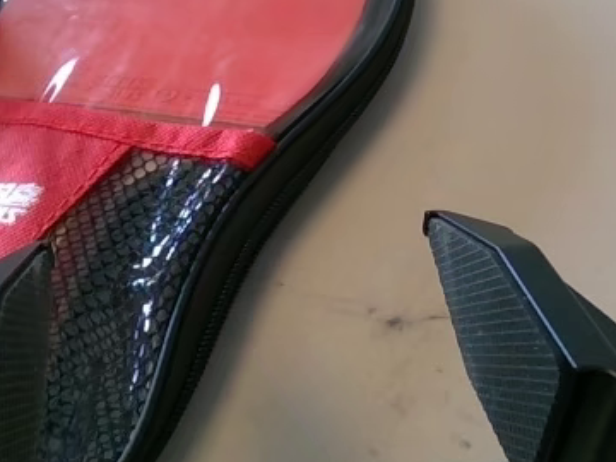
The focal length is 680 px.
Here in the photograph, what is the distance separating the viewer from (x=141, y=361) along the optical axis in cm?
16.3

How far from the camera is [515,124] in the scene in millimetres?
209

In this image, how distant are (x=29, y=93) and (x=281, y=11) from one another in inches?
3.38

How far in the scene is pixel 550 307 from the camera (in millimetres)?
96

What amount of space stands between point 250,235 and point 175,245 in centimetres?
2.3

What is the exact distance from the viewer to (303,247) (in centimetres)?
20.3

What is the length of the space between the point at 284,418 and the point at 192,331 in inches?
1.36

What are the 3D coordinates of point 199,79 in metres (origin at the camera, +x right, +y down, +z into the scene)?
(-0.034, -0.047, 0.208)

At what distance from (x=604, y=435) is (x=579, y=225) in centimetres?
11.4

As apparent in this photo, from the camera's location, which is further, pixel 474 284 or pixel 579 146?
pixel 579 146

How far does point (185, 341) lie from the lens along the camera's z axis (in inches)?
6.63

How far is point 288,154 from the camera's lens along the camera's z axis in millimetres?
193

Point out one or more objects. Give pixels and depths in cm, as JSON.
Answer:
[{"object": "zipped case", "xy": [134, 127], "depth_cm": 19.7}]

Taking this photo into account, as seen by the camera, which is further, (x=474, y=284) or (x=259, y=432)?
(x=259, y=432)

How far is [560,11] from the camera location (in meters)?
0.23

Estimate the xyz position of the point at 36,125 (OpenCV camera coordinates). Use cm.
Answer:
(-8.3, -3.2, 19.9)

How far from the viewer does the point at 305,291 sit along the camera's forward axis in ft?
0.64
